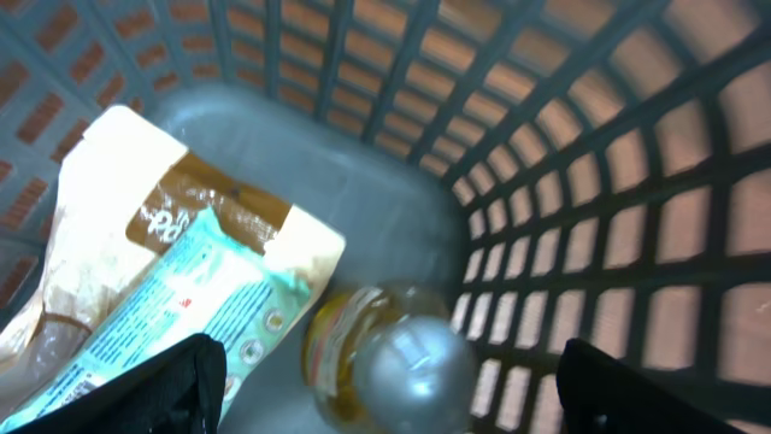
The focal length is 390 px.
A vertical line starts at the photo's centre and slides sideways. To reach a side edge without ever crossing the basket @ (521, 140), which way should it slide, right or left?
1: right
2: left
2
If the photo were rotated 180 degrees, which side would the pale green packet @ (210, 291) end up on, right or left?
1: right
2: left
1
